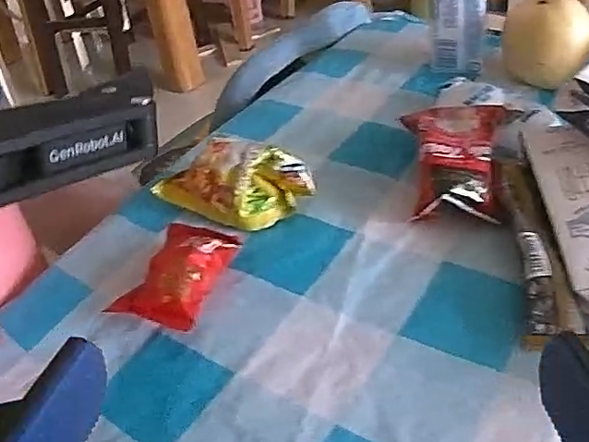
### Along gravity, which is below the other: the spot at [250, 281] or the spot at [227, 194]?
the spot at [250, 281]

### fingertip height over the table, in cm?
11.5 cm

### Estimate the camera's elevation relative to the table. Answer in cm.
22.1 cm

